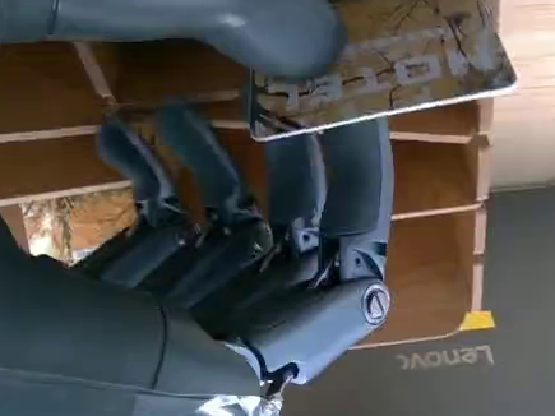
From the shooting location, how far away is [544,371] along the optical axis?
30.3cm

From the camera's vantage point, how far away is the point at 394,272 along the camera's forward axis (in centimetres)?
21.8

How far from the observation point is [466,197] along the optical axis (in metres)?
0.175

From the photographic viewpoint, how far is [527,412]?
29.0cm

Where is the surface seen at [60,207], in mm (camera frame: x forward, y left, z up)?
(201, 75, 0)

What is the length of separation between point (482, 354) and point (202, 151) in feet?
0.765

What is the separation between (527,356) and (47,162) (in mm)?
273

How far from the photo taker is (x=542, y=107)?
30.6 centimetres

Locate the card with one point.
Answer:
(396, 66)

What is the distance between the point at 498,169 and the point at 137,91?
292 mm

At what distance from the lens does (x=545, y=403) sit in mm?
292

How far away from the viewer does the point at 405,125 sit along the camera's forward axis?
15.8 centimetres

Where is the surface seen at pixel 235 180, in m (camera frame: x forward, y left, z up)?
(0.165, 0.012, 0.008)

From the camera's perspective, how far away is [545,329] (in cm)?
32.0
